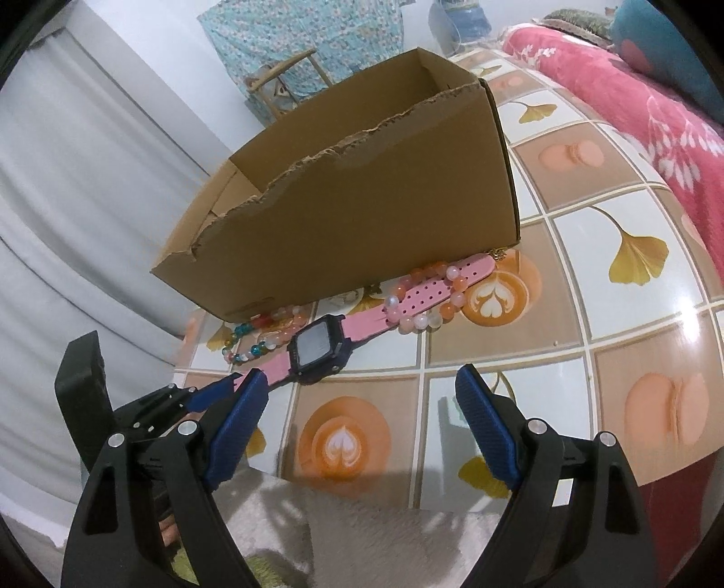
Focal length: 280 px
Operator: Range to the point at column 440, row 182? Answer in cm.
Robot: The point at column 440, row 182 sits about 12.3 centimetres away.
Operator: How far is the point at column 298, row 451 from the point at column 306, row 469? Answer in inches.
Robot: approx 0.5 inches
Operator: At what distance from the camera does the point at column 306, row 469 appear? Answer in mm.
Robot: Around 146 millimetres.
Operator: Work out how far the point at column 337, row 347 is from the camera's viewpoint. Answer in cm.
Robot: Maybe 16.6 centimetres.
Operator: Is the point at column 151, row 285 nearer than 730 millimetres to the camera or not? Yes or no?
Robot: no
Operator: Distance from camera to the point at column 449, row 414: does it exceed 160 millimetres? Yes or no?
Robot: no
